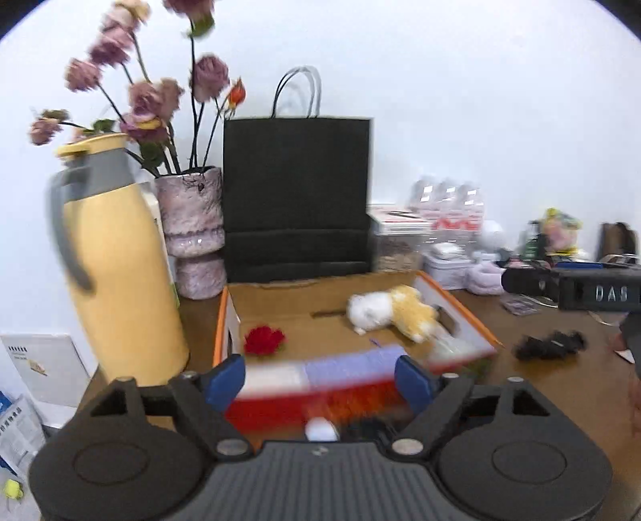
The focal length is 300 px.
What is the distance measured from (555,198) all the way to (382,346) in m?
0.762

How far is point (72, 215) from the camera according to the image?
0.710 ft

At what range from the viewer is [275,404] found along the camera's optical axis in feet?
0.855

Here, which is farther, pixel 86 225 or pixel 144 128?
pixel 144 128

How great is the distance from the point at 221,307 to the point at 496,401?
1.151 ft

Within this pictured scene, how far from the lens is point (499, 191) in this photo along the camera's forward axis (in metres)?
0.635

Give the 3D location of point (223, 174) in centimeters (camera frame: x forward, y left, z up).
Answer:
(44.5, 16.1, 18.9)

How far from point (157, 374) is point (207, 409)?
312 millimetres

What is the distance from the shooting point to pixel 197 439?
0.064 meters

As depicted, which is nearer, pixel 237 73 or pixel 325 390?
pixel 325 390

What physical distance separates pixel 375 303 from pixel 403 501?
0.402 meters

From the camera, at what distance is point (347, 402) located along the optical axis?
0.916ft

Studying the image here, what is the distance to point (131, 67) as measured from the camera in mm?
374

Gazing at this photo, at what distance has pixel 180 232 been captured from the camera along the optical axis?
0.452 m

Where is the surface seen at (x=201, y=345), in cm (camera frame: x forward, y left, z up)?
(41.5, 17.9, -8.4)

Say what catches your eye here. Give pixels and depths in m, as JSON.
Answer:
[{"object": "red fluffy flower", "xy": [263, 340], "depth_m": 0.387}, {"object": "black paper bag", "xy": [297, 196], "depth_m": 0.480}, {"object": "black scrunchie", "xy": [549, 345], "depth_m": 0.352}, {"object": "yellow thermos jug", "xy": [120, 261], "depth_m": 0.257}]

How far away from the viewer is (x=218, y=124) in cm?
46.4

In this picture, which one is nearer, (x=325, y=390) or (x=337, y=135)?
(x=325, y=390)
